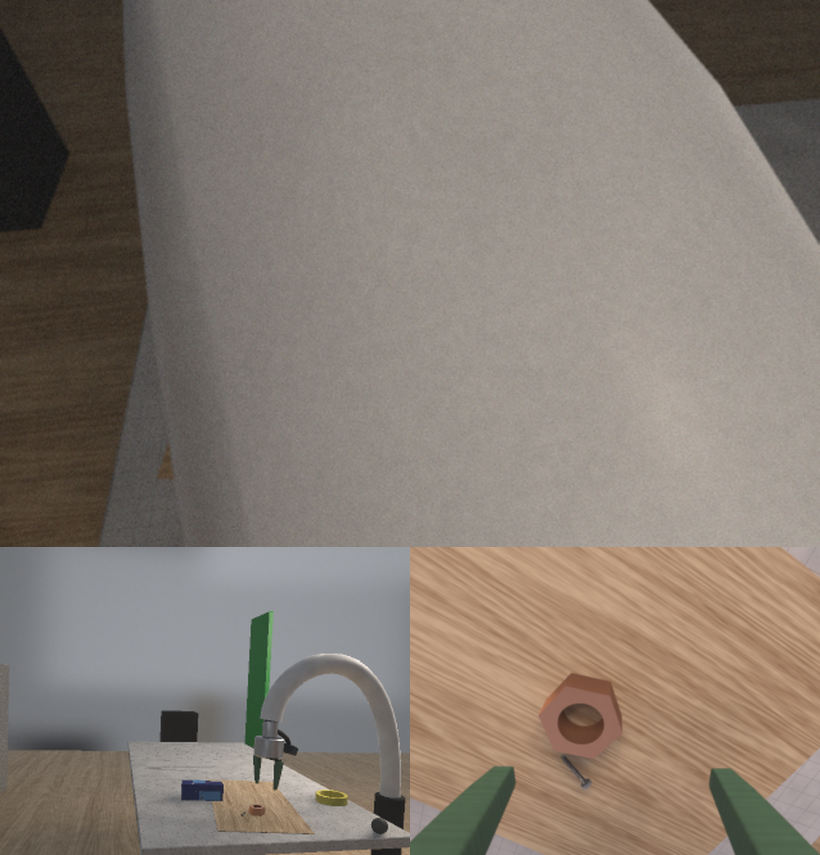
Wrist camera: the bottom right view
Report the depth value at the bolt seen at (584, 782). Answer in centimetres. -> 20.0 cm
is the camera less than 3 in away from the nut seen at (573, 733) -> no
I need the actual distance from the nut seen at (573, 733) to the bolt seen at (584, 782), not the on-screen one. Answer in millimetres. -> 39 mm
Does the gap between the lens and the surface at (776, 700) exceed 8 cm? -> yes
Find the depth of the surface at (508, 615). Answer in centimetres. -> 16.3 cm
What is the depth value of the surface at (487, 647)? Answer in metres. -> 0.170 m
